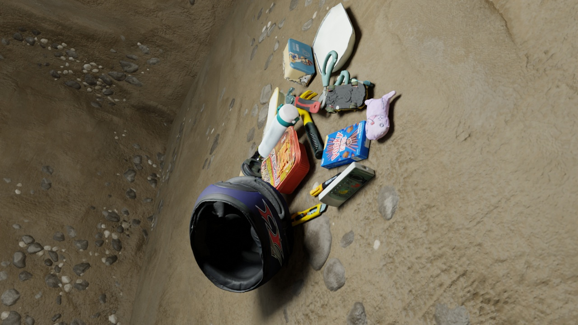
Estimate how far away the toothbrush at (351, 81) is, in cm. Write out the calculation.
Edge pixels: (334, 83), (374, 84)
Actual size across the view ≈ 10.2 cm
Size in the image = √((374 − 334)² + (84 − 83)²) = 40 px
Focal length ≈ 410 px
Distance from the camera = focal length × actual size / size in the image = 410 × 10.2 / 40 = 104.5 cm
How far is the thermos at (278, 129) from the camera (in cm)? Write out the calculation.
Edge pixels: (294, 105), (260, 156)
Actual size across the view ≈ 18.6 cm
Size in the image = √((294 − 260)² + (156 − 105)²) = 61 px
Distance from the camera = focal length × actual size / size in the image = 410 × 18.6 / 61 = 125.0 cm
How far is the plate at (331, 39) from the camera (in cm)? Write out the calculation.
Edge pixels: (344, 8), (319, 73)
Actual size across the view ≈ 20.5 cm
Size in the image = √((344 − 319)² + (73 − 8)²) = 70 px
Distance from the camera = focal length × actual size / size in the image = 410 × 20.5 / 70 = 120.1 cm
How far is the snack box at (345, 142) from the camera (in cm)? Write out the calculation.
Edge pixels: (322, 154), (370, 141)
Actual size across the view ≈ 11.7 cm
Size in the image = √((370 − 322)² + (154 − 141)²) = 50 px
Distance from the camera = focal length × actual size / size in the image = 410 × 11.7 / 50 = 95.9 cm
